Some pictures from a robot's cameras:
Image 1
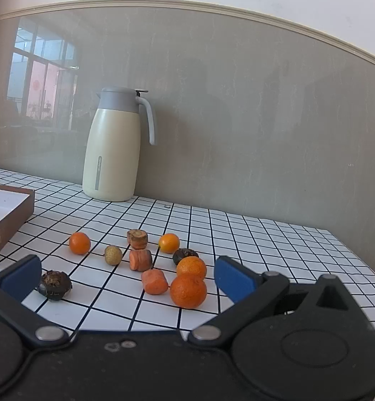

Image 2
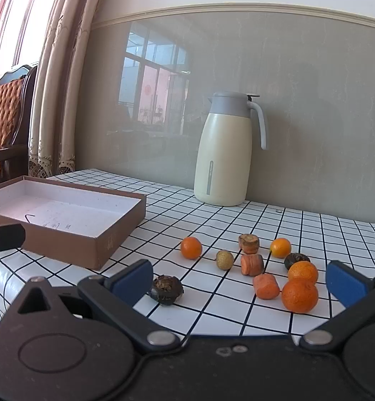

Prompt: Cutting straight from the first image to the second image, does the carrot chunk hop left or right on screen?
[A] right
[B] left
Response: [A]

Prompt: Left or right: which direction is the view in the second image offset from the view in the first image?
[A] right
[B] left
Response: [B]

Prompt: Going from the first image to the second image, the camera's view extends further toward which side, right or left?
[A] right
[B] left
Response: [B]

